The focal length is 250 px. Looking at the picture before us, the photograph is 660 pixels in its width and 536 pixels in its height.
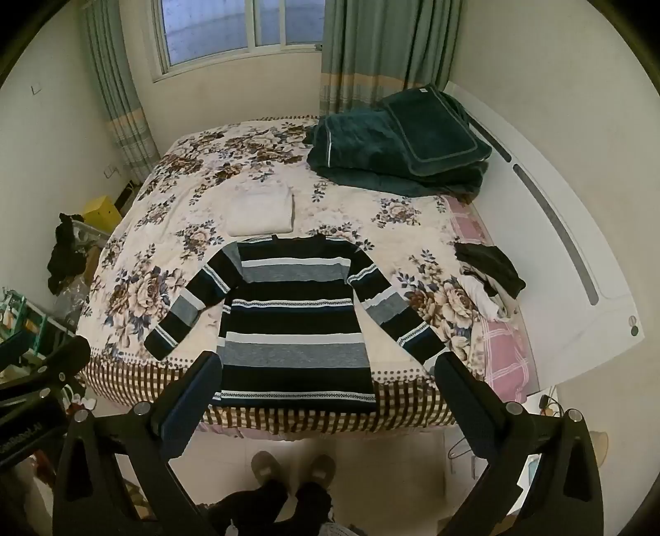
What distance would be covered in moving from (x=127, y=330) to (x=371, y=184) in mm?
1124

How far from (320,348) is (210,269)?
42.0 cm

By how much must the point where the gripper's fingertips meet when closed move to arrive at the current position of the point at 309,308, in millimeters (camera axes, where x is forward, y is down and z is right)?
(627, 44, -50)

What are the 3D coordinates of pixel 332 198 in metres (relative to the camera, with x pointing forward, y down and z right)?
(1.023, -0.336, 0.028)

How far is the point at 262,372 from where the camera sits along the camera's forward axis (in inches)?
25.73

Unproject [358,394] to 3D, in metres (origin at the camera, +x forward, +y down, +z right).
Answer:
(0.626, 0.299, 0.086)

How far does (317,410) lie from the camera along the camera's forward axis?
606 mm

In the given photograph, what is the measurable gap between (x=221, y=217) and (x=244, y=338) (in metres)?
0.521

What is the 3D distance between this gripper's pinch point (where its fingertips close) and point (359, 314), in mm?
628

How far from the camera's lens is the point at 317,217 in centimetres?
96.2

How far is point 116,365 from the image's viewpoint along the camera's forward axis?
61.1 centimetres

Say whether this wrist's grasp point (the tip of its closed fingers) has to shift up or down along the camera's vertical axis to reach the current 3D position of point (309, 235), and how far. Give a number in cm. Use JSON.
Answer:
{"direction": "up", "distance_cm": 19.8}

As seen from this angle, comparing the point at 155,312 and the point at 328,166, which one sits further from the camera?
the point at 328,166

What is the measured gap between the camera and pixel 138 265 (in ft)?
2.694

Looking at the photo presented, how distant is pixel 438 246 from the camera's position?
906 millimetres

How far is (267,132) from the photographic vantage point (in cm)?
132.6

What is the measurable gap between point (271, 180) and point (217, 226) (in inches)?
13.10

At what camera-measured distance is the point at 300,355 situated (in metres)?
0.684

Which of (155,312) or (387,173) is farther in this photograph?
(387,173)

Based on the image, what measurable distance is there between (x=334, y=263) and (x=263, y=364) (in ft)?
1.239

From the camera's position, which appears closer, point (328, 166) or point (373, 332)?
point (373, 332)

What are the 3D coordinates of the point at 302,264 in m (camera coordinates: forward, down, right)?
(0.822, -0.051, -0.076)

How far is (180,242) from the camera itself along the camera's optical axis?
88.4 cm

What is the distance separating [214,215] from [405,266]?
30.17 inches

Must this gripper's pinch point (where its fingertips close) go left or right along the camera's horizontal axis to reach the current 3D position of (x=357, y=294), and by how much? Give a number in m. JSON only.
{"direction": "right", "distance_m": 0.093}
